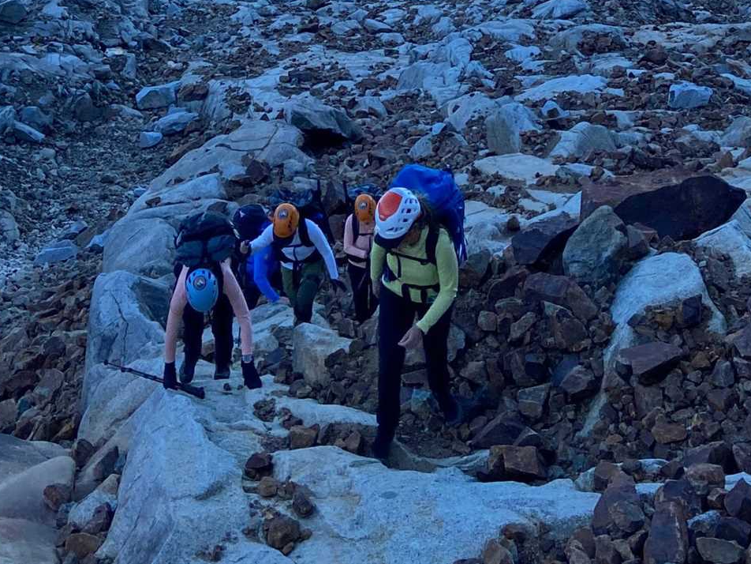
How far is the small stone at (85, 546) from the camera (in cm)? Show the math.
Edges: (64, 543), (101, 543)
Physical span ≈ 23.2 cm
Apparent span = 101 − 64 = 37 px
Focal length ≈ 920 px
Depth = focal length × physical span ÷ apparent span = 920 × 23.2 ÷ 37 = 576.9 cm
